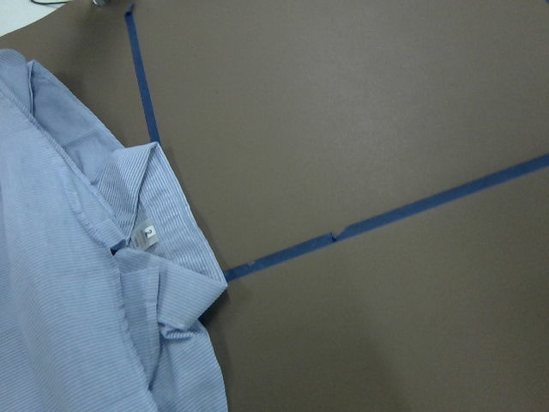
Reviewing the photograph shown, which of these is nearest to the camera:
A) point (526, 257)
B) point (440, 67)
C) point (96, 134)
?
point (526, 257)

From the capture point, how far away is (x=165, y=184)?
0.37m

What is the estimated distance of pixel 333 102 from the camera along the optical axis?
36.7 cm

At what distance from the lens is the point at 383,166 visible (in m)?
0.33

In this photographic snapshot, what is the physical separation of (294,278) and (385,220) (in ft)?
0.28

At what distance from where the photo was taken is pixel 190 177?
368 millimetres

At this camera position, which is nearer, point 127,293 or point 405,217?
point 405,217

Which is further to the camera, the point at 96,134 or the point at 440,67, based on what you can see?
the point at 96,134

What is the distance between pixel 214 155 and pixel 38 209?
0.511 ft

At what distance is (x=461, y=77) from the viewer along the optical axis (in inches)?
13.80

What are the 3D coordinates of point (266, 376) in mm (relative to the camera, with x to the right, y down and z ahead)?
(-7, 125, 289)

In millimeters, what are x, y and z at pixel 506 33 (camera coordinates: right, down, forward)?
(209, -155, 358)

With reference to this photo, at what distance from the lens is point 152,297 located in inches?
12.67

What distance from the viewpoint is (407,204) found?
12.49 inches

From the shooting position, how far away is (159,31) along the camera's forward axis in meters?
0.45

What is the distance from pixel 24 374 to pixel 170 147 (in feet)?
0.75

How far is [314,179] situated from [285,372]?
0.15 meters

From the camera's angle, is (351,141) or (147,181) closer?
(351,141)

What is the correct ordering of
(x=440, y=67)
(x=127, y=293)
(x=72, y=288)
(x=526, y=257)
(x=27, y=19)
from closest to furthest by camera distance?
(x=526, y=257), (x=72, y=288), (x=127, y=293), (x=440, y=67), (x=27, y=19)

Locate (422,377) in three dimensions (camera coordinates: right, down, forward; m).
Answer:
(0.100, 0.117, 0.269)

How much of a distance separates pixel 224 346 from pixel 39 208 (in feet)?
0.64

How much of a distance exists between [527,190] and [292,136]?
194 millimetres

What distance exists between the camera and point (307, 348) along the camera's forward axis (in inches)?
11.38
